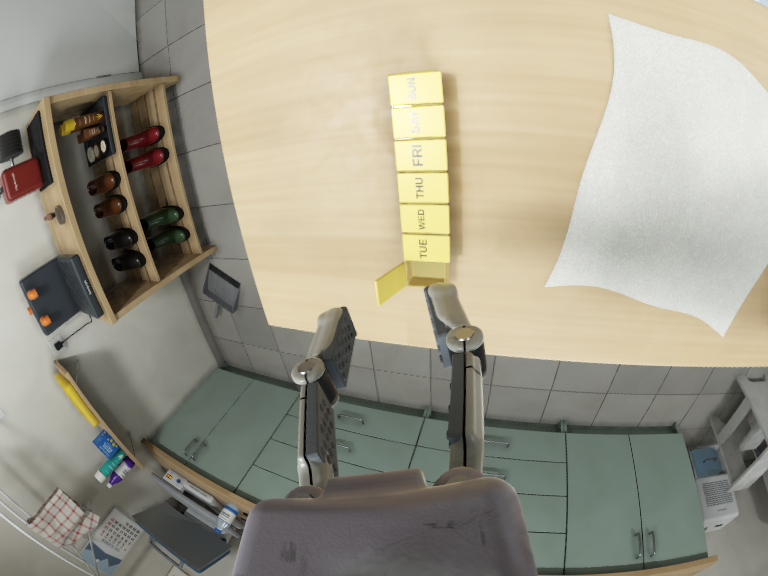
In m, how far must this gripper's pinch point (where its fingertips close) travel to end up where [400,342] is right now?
0.240

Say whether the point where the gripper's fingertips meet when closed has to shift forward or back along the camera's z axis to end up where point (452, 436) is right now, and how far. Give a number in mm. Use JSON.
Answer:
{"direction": "back", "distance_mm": 58}

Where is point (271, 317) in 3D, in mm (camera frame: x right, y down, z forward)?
(-147, 38, 414)

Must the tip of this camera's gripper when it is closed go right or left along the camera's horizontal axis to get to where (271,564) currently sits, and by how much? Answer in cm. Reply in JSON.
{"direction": "left", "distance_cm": 2.1}

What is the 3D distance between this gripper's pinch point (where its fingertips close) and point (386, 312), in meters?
0.220

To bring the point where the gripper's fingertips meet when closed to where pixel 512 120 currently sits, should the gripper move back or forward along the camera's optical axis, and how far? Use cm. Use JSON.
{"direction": "forward", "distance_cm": 9.0}

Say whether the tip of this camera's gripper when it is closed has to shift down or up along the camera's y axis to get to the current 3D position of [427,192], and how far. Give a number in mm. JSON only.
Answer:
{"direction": "up", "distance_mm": 91}

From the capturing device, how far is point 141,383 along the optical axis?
1500 millimetres

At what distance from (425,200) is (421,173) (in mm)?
22

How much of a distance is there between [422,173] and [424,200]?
22 mm

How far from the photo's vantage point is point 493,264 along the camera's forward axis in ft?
0.931

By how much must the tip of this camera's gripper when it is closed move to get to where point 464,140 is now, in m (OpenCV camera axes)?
(0.062, -0.133, 0.110)

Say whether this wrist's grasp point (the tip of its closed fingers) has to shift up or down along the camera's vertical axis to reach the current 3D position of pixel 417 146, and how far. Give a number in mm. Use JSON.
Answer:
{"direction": "up", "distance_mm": 123}

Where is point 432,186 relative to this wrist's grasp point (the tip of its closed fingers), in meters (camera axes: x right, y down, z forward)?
(0.035, -0.095, 0.116)

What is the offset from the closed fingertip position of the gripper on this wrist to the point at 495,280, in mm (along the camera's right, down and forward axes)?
(100, -24, 162)

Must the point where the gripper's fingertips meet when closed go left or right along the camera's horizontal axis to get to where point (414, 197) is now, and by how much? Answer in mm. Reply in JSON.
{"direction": "right", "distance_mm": 22}

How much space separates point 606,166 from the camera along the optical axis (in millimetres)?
207

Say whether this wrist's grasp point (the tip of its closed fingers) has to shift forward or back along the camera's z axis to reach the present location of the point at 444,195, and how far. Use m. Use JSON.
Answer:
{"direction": "forward", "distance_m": 0.116}

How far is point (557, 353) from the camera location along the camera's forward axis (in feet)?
1.004

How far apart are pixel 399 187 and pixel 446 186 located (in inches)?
1.47
